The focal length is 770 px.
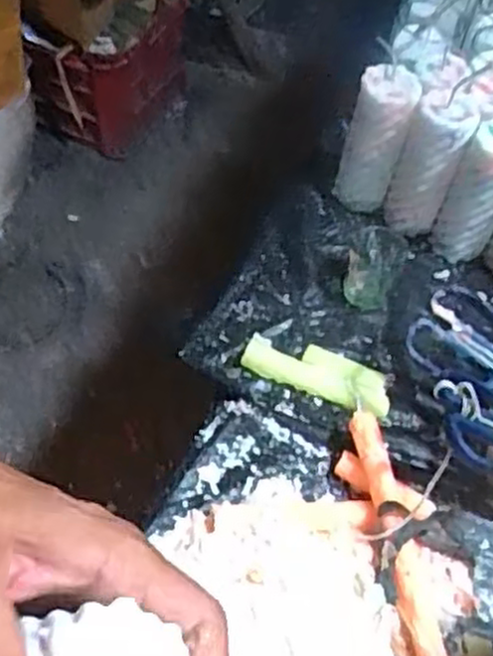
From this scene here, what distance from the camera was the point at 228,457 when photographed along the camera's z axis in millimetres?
597

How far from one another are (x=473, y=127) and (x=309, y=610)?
16.64 inches

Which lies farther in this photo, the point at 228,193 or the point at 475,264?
the point at 228,193

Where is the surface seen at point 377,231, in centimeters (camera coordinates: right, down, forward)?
(11.7, -8.6, 69.0)

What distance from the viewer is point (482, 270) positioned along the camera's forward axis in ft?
2.461

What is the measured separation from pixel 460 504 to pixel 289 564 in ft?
0.488

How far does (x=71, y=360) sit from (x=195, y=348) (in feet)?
3.060

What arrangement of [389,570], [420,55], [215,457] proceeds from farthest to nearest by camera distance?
[420,55] → [215,457] → [389,570]

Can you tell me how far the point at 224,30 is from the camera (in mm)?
2164

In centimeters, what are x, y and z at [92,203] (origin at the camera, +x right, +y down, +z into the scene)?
(-34.8, -28.1, 173.3)

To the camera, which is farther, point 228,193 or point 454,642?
point 228,193

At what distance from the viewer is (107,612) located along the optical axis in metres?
0.250

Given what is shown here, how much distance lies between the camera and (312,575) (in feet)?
1.720

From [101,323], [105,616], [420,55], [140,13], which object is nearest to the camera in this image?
[105,616]

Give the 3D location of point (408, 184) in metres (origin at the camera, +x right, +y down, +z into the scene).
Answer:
(0.152, -0.135, 0.724)

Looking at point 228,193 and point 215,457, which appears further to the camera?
point 228,193

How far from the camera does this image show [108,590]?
258 mm

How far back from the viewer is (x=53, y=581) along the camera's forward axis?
0.836 ft

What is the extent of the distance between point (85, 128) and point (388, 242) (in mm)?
1202

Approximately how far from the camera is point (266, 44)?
2185 mm

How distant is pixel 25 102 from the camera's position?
1625mm

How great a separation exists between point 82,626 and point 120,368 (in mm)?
1316

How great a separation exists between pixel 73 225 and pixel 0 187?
0.169 meters
